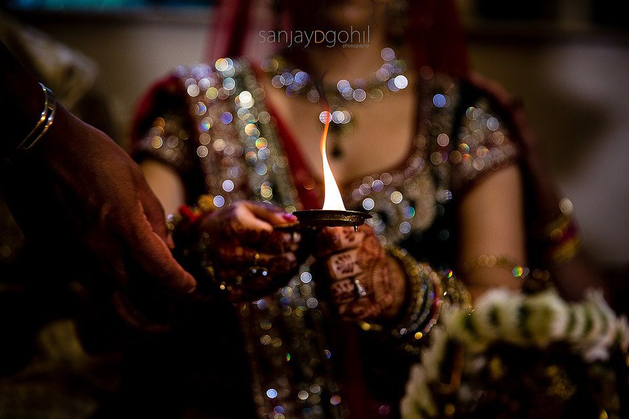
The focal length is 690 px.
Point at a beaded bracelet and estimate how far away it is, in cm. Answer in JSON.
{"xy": [422, 300], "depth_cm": 66.6}
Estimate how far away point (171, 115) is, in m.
0.894
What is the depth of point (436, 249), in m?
0.896
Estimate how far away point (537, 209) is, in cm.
92.4
